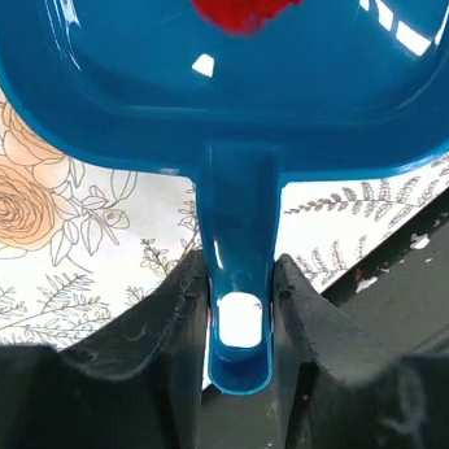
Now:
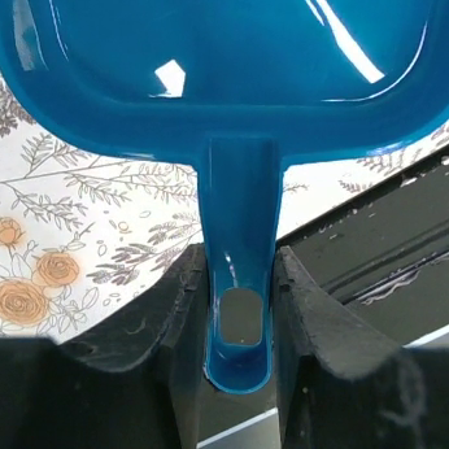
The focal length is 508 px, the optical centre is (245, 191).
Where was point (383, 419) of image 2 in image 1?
on the gripper
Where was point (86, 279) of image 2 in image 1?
hidden
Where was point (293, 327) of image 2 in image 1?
on the gripper
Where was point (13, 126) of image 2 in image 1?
out of view
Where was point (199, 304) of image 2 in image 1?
on the gripper
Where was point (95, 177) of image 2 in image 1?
out of view
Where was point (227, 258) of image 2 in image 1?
moved
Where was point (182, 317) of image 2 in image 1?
on the gripper
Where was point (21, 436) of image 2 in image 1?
on the gripper
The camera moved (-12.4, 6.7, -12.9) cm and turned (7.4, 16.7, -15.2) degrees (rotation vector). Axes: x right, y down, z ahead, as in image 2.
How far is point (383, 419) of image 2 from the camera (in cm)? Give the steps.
Same point in image 1: it moves with the camera, so can't triangulate
Depth ≈ 4.2 cm
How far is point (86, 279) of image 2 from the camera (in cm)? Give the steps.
Same point in image 1: hidden, so can't triangulate
Depth ≈ 33.7 cm
